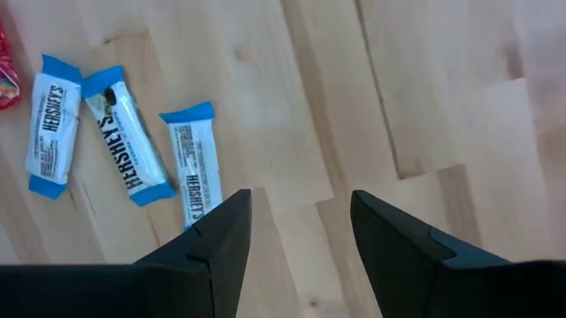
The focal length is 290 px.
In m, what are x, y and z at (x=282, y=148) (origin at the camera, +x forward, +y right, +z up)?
(0.192, 0.001, 0.005)

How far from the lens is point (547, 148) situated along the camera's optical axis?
17.9 centimetres

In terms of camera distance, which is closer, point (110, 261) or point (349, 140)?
point (349, 140)

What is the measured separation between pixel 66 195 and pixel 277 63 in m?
0.180

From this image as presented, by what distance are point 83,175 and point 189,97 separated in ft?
0.322

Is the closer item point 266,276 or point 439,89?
point 439,89

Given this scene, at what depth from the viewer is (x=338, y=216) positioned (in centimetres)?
19.6

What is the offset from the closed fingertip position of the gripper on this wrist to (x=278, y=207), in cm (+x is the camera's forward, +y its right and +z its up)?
(8.9, -1.3, -1.6)

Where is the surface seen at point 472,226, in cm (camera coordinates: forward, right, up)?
(19.0, 12.7, -4.6)

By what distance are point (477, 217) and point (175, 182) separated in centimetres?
20.4

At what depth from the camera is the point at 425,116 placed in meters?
0.182

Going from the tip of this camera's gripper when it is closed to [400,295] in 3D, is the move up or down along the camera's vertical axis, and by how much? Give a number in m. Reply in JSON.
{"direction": "down", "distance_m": 0.018}

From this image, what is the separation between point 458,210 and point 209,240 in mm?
181

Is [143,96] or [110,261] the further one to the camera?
[110,261]

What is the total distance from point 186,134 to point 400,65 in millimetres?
143

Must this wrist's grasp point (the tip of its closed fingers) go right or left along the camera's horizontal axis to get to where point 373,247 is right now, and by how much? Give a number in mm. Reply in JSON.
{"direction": "right", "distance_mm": 18}

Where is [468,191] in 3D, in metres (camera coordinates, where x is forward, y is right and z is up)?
(0.186, 0.122, -0.022)

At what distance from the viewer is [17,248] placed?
219 millimetres

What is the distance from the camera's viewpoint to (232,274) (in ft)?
0.251

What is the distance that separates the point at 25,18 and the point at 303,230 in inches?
9.33

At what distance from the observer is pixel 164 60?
0.190 metres

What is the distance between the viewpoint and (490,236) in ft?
0.622

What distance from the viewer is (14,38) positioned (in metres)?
0.194

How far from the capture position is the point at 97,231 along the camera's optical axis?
0.211 metres

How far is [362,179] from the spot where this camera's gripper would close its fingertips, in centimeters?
9.2
